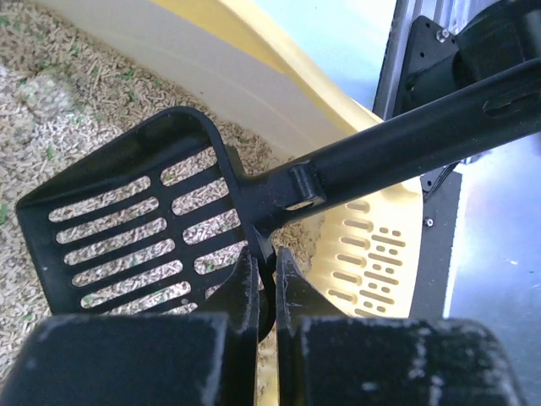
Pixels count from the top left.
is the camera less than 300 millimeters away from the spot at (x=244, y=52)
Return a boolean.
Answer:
true
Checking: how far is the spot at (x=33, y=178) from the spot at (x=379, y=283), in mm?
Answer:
236 millimeters
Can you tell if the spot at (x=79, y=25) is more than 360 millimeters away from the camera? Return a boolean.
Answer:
false
